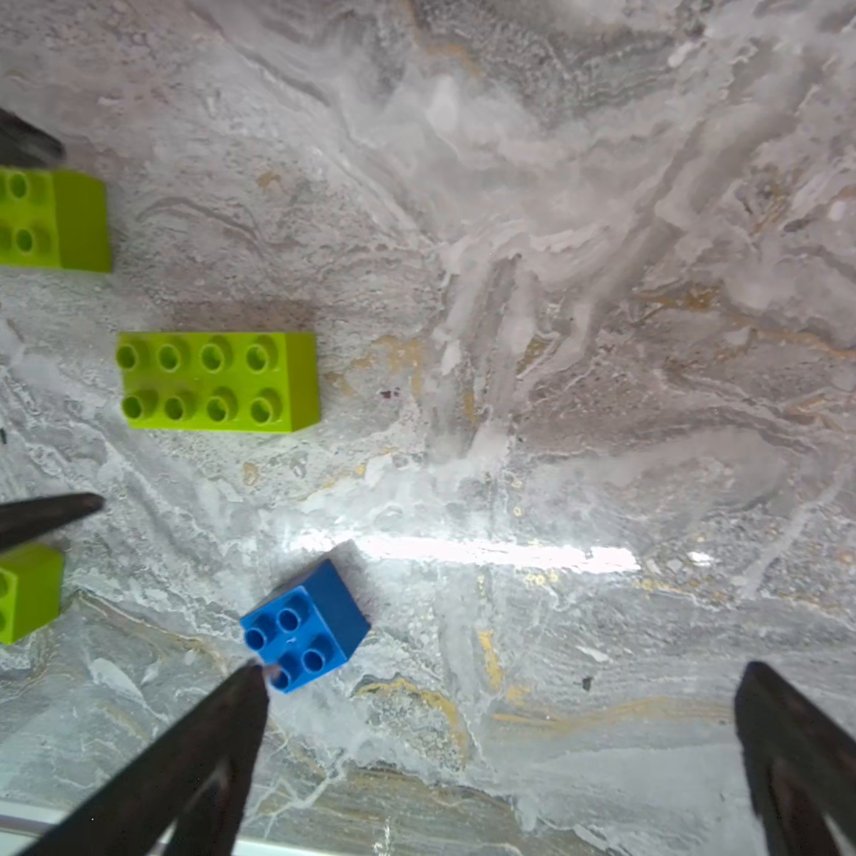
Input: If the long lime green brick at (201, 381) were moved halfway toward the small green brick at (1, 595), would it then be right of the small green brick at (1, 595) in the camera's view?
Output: yes
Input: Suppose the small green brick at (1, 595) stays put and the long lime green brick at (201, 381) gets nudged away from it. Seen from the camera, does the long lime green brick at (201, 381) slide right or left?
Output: right
